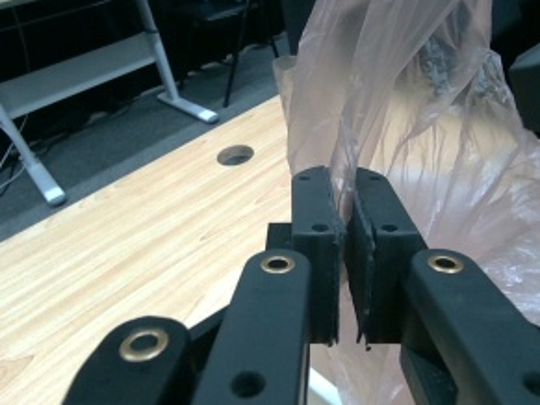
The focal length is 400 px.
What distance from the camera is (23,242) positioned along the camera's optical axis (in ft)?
1.543

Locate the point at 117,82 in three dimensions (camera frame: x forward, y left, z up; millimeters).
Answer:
(2145, 781, 621)

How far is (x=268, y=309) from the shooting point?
63 mm

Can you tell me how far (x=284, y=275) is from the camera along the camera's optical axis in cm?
7.2

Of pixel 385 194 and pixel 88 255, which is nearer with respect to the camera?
pixel 385 194

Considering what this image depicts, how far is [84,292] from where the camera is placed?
39.8 centimetres

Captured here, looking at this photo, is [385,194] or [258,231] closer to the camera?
[385,194]

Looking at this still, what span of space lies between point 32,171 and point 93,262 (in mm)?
1587

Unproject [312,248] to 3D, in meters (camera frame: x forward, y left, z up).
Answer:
(0.083, -0.009, -0.009)

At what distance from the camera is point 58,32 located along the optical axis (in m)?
1.799

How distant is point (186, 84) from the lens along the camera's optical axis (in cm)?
236.9

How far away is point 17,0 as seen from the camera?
52.84 inches

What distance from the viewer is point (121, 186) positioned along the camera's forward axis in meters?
0.528

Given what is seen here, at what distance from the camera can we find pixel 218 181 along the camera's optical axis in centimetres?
50.6

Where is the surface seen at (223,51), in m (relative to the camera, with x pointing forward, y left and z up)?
(2.452, 0.275, 0.915)

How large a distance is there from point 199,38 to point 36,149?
1030mm

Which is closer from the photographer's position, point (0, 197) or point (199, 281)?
point (199, 281)

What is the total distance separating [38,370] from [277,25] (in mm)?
2610

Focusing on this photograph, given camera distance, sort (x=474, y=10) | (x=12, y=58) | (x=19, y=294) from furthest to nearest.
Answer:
(x=12, y=58), (x=19, y=294), (x=474, y=10)

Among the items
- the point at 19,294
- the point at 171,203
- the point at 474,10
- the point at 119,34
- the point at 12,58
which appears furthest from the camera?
the point at 119,34

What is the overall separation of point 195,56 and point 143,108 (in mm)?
454

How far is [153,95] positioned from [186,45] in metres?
0.334

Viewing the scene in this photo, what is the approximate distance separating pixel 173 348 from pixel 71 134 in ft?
7.407
